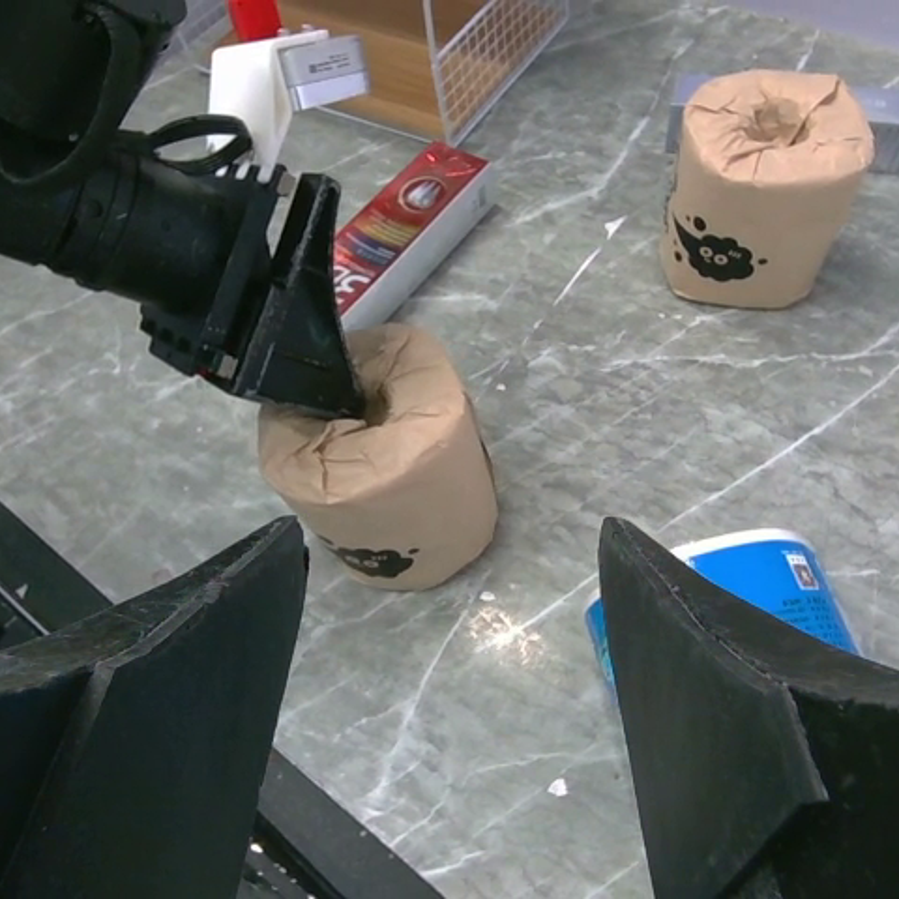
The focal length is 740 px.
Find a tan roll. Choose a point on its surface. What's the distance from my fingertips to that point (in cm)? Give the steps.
Where the fingertips would meet: at (448, 537), depth ~ 14.9 cm
Tan roll: at (774, 158), depth ~ 40.7 cm
Ahead = object depth - fingertip depth = 40.7 - 14.9 = 25.8 cm
Right of the fingertips ~ 17.3 cm
Down from the fingertips ~ -17.9 cm
Total distance = sqrt(ahead**2 + right**2 + down**2) = sqrt(25.8**2 + 17.3**2 + (-17.9)**2) = 35.9 cm
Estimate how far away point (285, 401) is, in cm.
33.0
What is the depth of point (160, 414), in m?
0.515
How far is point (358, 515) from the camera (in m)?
0.343
